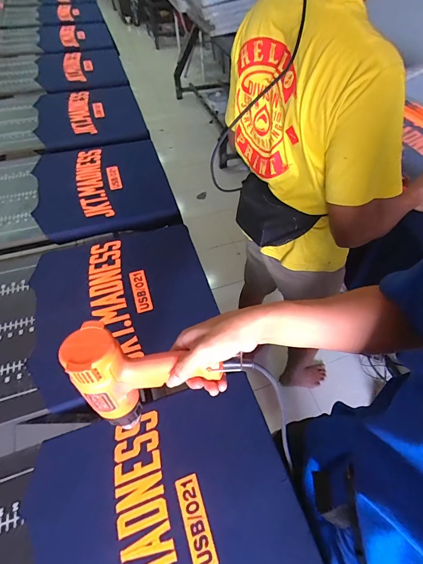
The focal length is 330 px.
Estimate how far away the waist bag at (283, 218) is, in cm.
80.6
